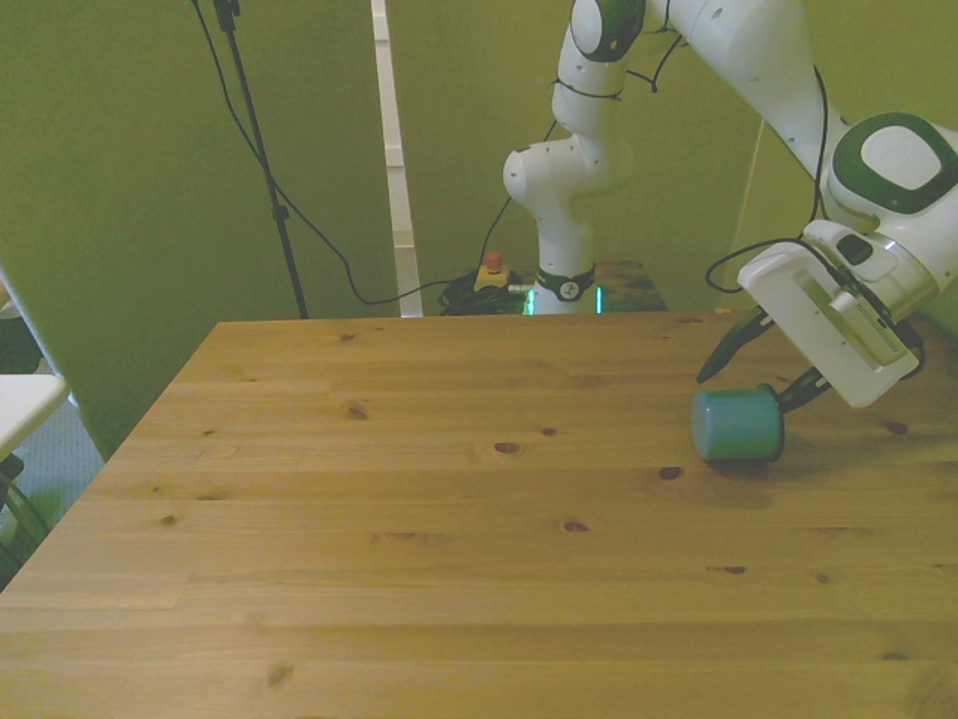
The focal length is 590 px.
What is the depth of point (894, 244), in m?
0.561
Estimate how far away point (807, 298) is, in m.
0.595
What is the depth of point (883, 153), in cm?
56.2
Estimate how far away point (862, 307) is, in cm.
57.9
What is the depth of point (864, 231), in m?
0.657
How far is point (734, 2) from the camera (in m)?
0.643
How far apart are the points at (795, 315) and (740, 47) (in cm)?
30.7
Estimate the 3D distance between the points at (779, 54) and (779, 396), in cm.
38.0
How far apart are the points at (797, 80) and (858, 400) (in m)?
0.375
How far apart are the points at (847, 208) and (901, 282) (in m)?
0.105
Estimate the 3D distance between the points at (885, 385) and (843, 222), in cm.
18.6
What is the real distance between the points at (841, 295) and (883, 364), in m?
0.091
